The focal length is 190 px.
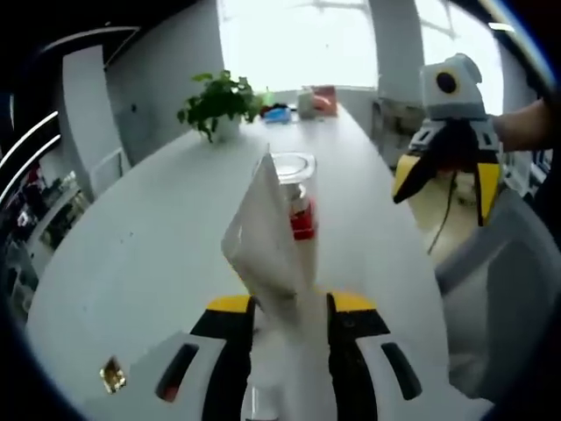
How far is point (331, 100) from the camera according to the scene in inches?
40.48

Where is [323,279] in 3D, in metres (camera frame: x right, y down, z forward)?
(0.050, 0.090, 0.225)

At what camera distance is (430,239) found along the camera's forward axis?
1178 millimetres

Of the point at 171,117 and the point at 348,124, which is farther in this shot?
the point at 171,117

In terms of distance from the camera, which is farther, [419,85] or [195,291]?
[419,85]

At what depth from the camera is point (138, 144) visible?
235.4 centimetres

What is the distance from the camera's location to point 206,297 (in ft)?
0.705

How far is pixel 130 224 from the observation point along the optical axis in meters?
0.362

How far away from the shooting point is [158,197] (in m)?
0.443

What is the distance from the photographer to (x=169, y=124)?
219.7 cm

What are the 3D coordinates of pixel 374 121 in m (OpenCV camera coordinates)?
(1.040, -1.019, 1.805)

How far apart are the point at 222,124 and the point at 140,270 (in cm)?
65.8

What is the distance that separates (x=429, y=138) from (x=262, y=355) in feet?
0.938

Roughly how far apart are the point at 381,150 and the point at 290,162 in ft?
7.167

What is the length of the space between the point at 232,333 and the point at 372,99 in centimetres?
233.6

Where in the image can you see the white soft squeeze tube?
(267, 237)

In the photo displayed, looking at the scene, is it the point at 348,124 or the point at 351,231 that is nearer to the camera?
the point at 351,231

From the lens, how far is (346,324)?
7.2 centimetres
